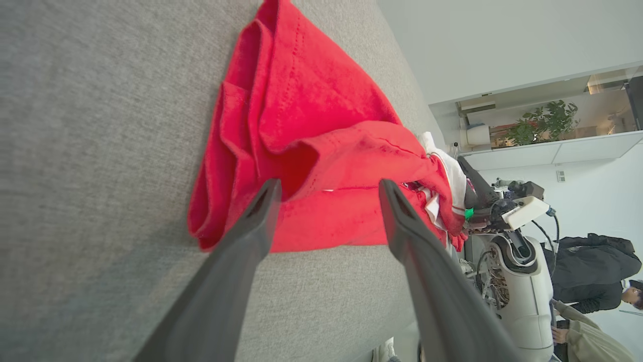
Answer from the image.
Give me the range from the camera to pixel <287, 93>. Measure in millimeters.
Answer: ~124 mm
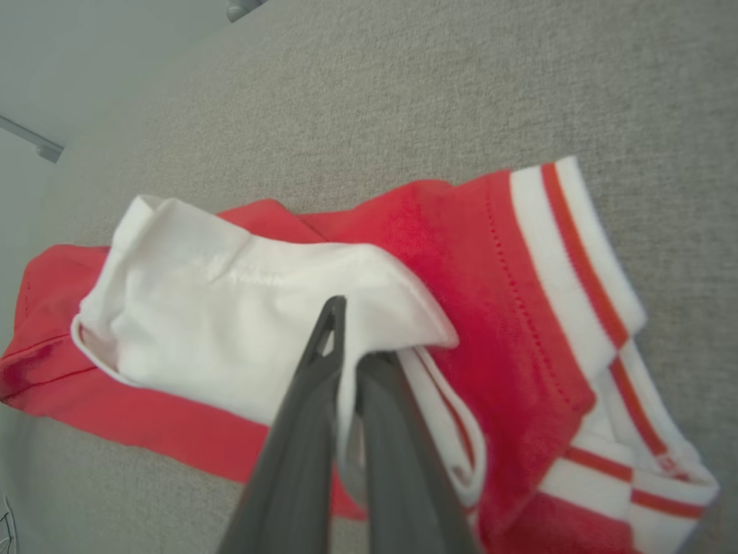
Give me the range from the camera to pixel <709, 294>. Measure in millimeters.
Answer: ~100 mm
